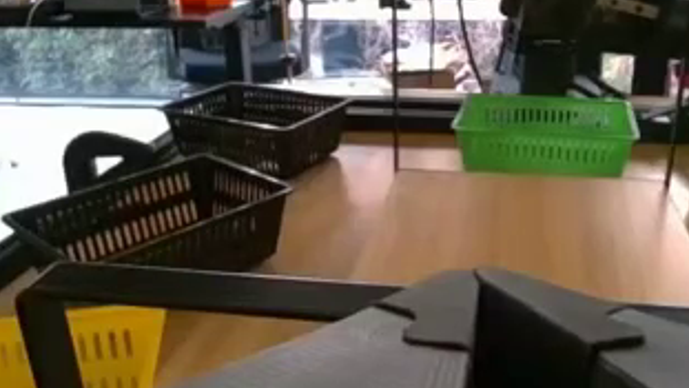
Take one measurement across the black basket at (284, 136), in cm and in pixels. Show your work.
Real span ≈ 17.0 cm
Edge pixels: (168, 115), (336, 141)
Span in pixels = sqrt((336 - 168)^2 + (141 - 115)^2) = 170 px
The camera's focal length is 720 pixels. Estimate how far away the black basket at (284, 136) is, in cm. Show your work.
Distance from the camera = focal length * real span / span in pixels = 720 * 17.0 / 170 = 72.0 cm
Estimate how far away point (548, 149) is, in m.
0.676
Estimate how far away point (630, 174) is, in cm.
69.5
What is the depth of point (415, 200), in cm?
62.8
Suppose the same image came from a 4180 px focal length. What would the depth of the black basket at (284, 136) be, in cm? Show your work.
Distance from the camera = focal length * real span / span in pixels = 4180 * 17.0 / 170 = 418.0 cm
